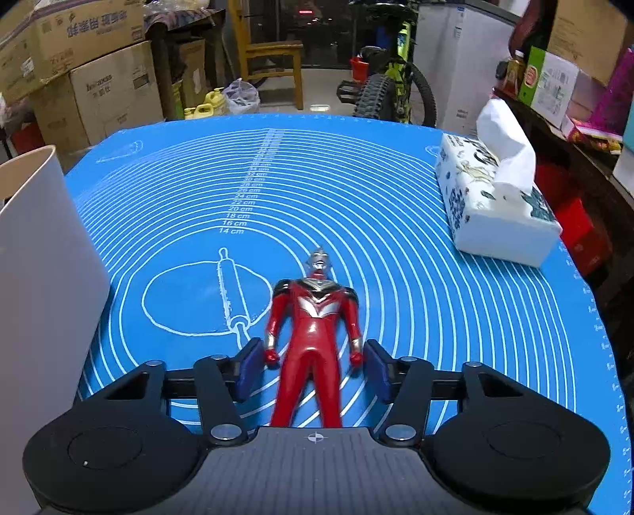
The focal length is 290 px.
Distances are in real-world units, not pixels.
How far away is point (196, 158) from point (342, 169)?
17.2 cm

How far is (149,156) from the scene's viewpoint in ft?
1.08

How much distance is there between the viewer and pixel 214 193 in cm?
26.1

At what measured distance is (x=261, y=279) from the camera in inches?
7.65

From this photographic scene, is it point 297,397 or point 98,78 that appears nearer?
point 297,397

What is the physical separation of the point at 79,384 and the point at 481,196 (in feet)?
1.00

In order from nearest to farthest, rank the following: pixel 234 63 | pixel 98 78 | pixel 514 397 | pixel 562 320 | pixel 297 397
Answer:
pixel 514 397, pixel 297 397, pixel 562 320, pixel 98 78, pixel 234 63

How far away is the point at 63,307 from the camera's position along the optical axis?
120 mm

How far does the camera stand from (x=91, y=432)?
0.05 metres

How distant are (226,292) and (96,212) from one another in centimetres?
20.7

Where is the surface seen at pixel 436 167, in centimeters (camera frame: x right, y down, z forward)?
(13.2, -12.0, 28.1)

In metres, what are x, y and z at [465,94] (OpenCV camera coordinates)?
(0.646, -0.783, 0.945)

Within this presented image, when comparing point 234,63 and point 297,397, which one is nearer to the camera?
point 297,397

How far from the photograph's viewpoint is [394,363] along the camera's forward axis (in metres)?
0.10

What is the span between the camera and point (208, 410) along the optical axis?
65 mm

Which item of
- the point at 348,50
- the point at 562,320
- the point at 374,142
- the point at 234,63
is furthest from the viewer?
the point at 348,50

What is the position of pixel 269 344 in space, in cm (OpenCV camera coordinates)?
(-2.1, 3.2, 14.5)

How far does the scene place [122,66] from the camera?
23.21 inches

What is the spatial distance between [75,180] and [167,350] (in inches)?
13.95

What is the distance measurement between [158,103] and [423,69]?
126.5 centimetres

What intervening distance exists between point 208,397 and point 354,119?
0.41 m

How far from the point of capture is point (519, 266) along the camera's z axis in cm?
20.6

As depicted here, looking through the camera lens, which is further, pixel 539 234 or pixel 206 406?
pixel 539 234
